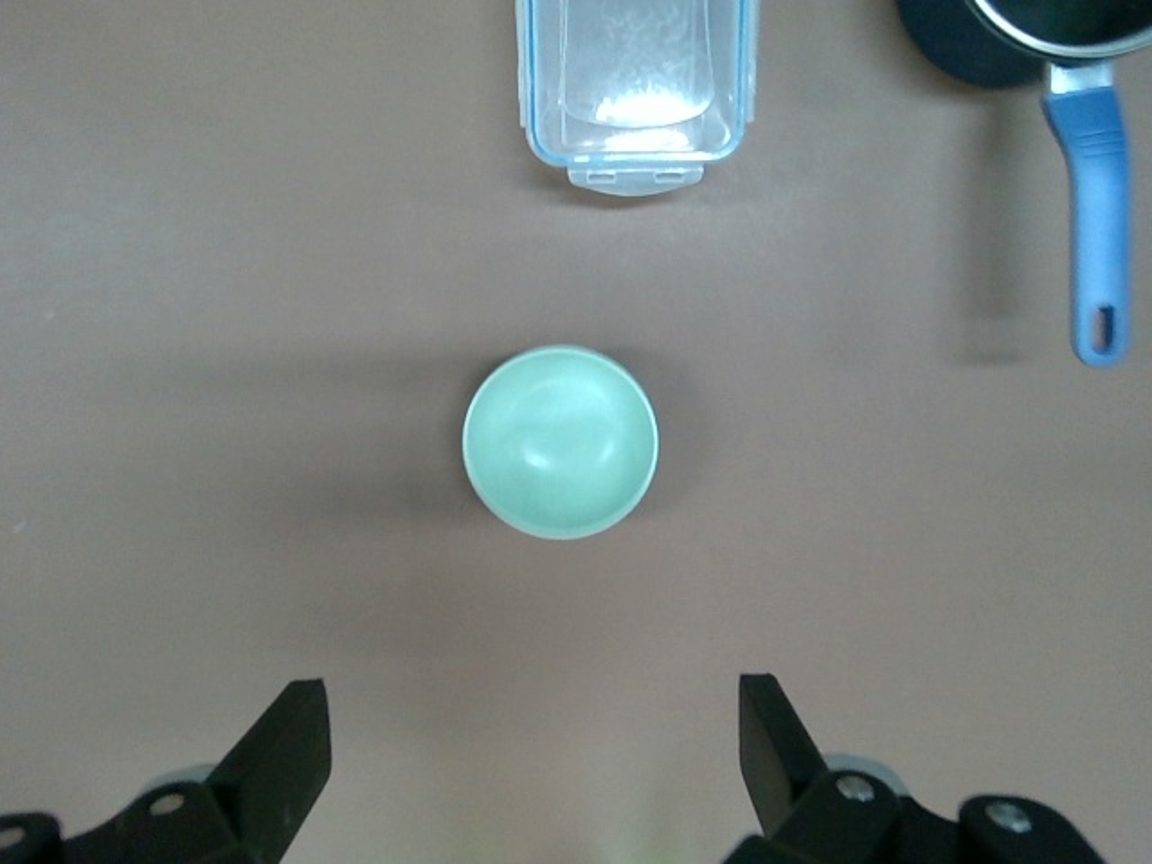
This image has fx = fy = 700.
The distance separating the black saucepan near x=1035, y=36 and the green bowl near x=560, y=441 is roughly 377 mm.
The estimated width of the green bowl near x=560, y=441 is 139 mm.
The distance between the lens and the black saucepan near x=1035, y=36 is 389 mm.
The green bowl near x=560, y=441 lies at roughly 517 mm from the camera.
